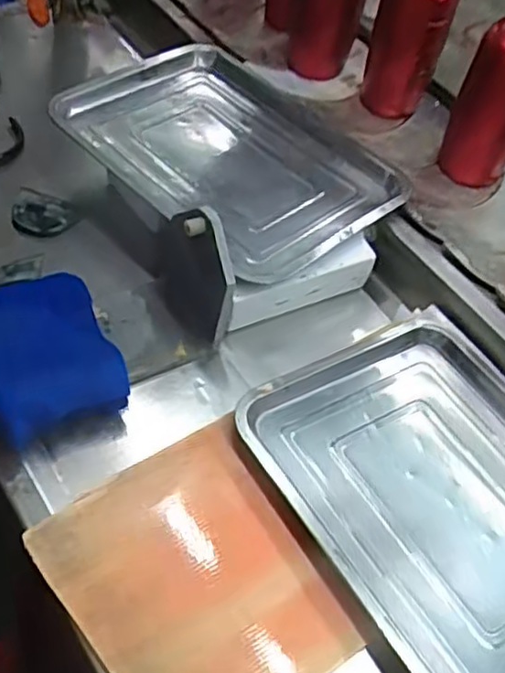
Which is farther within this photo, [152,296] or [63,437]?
[152,296]

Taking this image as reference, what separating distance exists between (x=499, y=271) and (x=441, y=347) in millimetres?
126

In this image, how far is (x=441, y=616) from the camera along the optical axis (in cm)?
53.2

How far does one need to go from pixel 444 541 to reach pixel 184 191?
17.16 inches

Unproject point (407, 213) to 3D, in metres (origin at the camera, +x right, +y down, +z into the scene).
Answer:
(0.170, -0.134, 0.795)

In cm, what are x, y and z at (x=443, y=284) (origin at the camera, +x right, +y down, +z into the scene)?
(19.4, -5.1, 73.6)

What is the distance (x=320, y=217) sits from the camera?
737mm

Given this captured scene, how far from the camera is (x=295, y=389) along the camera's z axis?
643 mm

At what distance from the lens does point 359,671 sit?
19.47 inches

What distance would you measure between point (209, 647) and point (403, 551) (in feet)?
0.591

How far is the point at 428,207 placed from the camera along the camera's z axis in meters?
0.812

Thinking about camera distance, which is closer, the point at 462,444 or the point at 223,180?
the point at 462,444

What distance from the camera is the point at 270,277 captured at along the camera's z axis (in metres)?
0.685

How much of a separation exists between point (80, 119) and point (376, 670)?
627 mm

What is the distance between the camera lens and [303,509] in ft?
1.864

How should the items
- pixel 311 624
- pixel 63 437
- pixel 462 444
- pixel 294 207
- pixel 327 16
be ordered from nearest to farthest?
pixel 311 624, pixel 63 437, pixel 462 444, pixel 294 207, pixel 327 16

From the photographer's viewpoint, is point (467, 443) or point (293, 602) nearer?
point (293, 602)

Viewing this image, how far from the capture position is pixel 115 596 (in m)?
0.493

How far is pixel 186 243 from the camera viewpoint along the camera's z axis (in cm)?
68.2

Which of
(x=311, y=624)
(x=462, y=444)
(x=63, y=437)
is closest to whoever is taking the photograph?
(x=311, y=624)

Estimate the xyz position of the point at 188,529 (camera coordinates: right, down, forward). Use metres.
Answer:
(-0.051, 0.156, 0.543)

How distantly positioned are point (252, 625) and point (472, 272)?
0.448 m

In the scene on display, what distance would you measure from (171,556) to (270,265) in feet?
0.989
